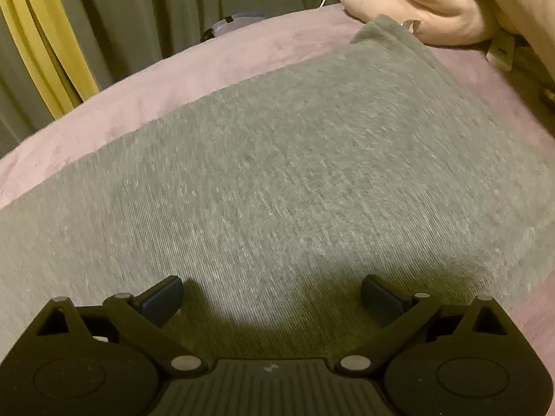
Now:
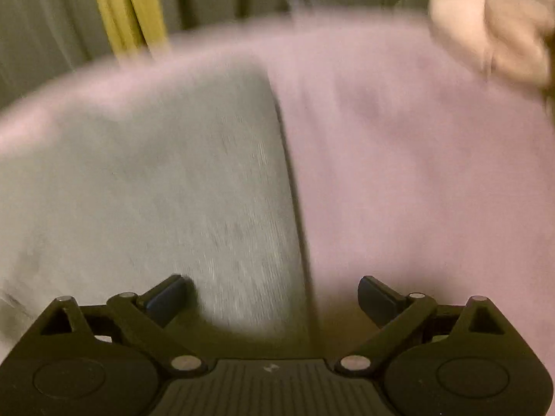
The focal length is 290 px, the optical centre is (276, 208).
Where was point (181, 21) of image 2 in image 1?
[110, 73]
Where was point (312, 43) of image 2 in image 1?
[208, 75]
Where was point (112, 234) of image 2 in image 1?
hidden
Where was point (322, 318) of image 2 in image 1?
hidden
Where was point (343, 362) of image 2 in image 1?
on the gripper
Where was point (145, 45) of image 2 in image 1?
[81, 103]
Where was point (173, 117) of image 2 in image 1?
[71, 197]
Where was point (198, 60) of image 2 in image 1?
[103, 122]
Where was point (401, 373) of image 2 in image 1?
on the gripper
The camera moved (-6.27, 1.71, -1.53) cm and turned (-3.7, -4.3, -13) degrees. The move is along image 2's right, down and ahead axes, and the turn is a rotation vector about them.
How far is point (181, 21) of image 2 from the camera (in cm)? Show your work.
In image 1: (110, 73)
Lens distortion: too large to triangulate
Estimated depth ≈ 92.2 cm
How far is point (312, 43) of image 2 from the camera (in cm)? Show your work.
In image 1: (208, 75)
Lens distortion: too large to triangulate
Estimated depth ≈ 31.4 cm
